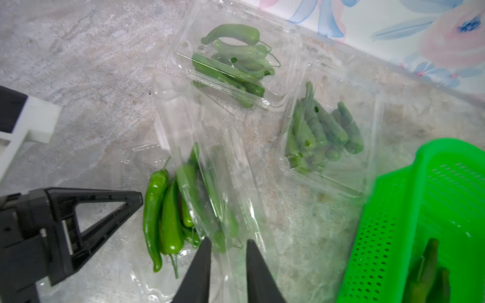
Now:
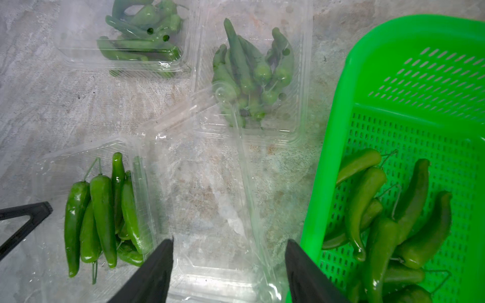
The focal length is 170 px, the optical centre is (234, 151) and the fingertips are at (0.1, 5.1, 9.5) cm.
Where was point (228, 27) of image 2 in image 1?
[310, 89]
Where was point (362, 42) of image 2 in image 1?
[433, 144]
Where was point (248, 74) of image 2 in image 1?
[324, 133]
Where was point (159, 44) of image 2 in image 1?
[253, 80]
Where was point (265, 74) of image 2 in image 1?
[343, 139]
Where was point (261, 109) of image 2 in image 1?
[325, 162]
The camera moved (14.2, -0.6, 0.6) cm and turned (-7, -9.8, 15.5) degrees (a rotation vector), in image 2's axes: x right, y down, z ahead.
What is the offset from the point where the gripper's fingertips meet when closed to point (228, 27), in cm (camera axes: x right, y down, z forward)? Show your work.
In image 1: (310, 89)
Lens distortion: small
Corrected for the turn = (310, 89) rotated by (7, 9.8, -15.5) degrees = (328, 31)
Shift in x = 328 - 228 = 100 px
Pixels from centre = 328 - 234 = 94 px
Depth = (focal length * move right - pixels from centre * move ahead) / shift = (170 * 14.2 - 94 * 0.6) / 100 = (2414 - 56.4) / 100 = 2357.6 / 100 = 23.6 cm
Right of the camera: about -0.7 cm
Down from the camera: about -16.1 cm
From the fingertips = (right, down, depth) - fingertips = (-0.7, -16.1, 23.6) - (0.1, 5.1, 9.5) = (-0.8, -21.2, 14.1) cm
Would closing now pinch that exact spot? no
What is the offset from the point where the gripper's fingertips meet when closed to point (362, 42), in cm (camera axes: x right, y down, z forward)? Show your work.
In image 1: (433, 144)
Lens distortion: small
Corrected for the turn = (433, 144) rotated by (7, 9.8, -15.5) degrees = (514, 43)
Shift in x = 514 - 362 = 152 px
Pixels from centre = 514 - 234 = 280 px
Depth = (focal length * move right - pixels from centre * move ahead) / shift = (170 * 14.2 - 280 * 0.6) / 152 = (2414 - 168) / 152 = 2246 / 152 = 14.8 cm
Right of the camera: about 11.2 cm
Down from the camera: about -8.9 cm
From the fingertips = (right, down, depth) - fingertips = (11.2, -8.9, 14.8) - (0.1, 5.1, 9.5) = (11.1, -14.0, 5.3) cm
Would closing now pinch that exact spot? no
